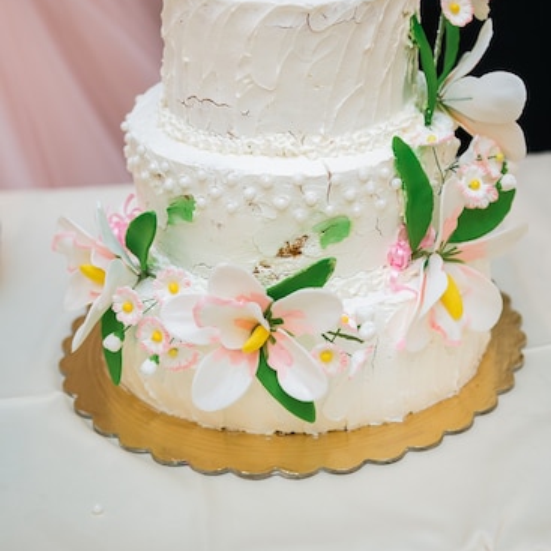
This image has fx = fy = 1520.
Which thing is bigger actually, the middle tier of cake @ (275, 194) or the gold cake board?
The gold cake board
If you stretched a string from the bottom tier of cake @ (347, 389) straight to the middle tier of cake @ (275, 194), how long would it be?
14.5 cm
how far away is the gold cake board from the camera in this shot
101.9 cm
Give the true size of the bottom tier of cake @ (347, 389) along its longest axis.
23.7 cm
